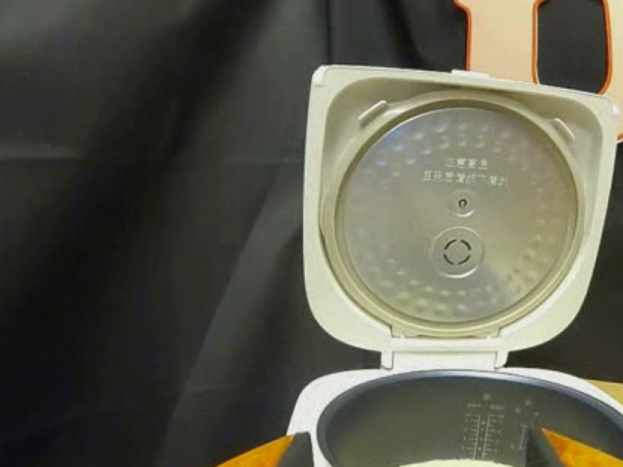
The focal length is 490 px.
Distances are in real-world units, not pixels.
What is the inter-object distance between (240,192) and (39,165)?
1.111 feet

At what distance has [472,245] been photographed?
35.7 cm

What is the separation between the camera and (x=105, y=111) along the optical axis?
601mm

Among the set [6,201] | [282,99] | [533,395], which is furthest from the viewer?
[282,99]

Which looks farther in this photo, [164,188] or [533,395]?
[164,188]

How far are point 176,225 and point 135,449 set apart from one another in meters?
0.401

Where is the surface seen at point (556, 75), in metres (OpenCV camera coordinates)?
(0.346, -0.267, 0.599)

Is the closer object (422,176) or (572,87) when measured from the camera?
(422,176)

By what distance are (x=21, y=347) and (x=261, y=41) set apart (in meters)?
0.690

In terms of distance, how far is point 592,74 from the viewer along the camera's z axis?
0.560 m

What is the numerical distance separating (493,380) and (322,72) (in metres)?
0.299

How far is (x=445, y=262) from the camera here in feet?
1.191

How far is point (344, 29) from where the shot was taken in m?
0.931

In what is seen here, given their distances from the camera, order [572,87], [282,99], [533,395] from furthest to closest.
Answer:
[282,99] → [572,87] → [533,395]

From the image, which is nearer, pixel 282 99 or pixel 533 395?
pixel 533 395

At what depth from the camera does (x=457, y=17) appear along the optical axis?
0.733 m

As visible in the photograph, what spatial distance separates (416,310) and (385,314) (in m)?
0.026

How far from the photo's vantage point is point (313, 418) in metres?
0.279

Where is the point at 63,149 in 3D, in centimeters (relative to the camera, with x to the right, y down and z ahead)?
(-32.8, -12.1, 56.0)

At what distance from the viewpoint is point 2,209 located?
50.1cm

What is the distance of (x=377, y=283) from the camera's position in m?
0.372

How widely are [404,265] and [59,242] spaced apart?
0.453m

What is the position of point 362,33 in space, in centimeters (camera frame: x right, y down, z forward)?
(8.8, -46.5, 90.5)
